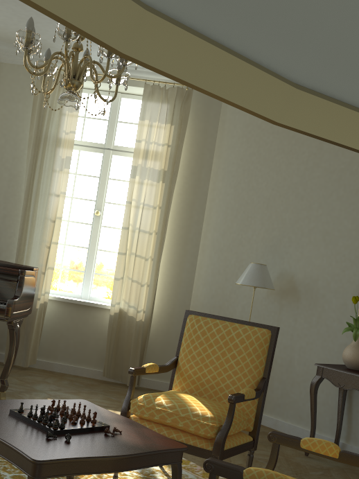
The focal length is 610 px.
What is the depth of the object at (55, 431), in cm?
307.5
